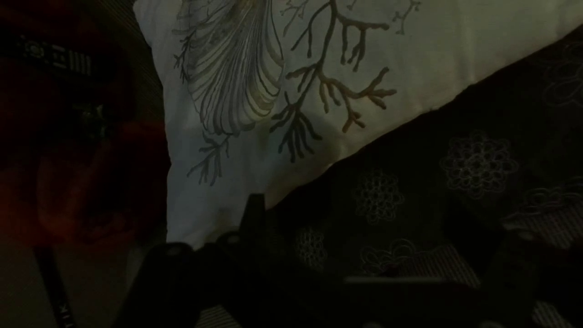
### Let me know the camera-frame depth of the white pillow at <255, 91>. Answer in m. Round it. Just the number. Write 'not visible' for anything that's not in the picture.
0.29

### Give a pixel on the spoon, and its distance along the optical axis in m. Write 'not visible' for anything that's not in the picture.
not visible

